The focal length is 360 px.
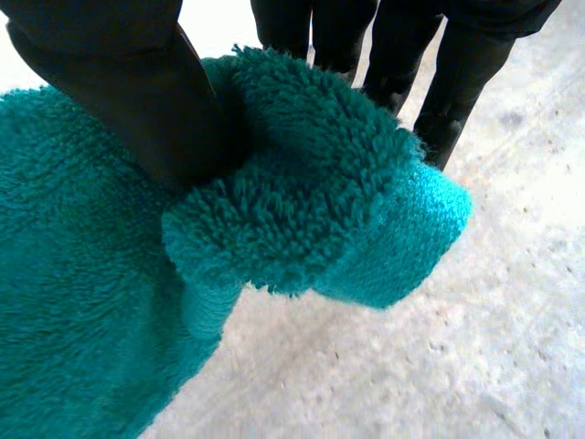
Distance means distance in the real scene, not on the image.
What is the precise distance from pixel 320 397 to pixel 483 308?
334 mm

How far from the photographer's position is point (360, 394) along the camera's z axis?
2.058 feet

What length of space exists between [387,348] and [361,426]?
0.447 ft

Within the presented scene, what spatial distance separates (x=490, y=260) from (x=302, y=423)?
0.458 meters

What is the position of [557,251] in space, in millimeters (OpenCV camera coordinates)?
(493, 65, 657)

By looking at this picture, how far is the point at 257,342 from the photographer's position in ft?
2.312

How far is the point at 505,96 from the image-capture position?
0.822 meters

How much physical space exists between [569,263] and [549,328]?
0.128m

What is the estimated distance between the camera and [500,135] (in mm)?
783

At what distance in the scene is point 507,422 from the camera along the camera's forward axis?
0.567 m

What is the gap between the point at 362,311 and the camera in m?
0.685

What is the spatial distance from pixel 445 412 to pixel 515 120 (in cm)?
62.2

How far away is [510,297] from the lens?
64.1 centimetres

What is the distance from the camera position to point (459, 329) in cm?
63.8

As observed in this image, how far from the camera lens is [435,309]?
2.167 feet

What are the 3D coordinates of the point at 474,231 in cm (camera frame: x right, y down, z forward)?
(36.5, 3.0, 70.5)

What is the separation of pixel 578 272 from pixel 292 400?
0.560 metres

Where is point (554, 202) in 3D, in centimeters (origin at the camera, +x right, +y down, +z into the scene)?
(51.8, -2.7, 69.7)
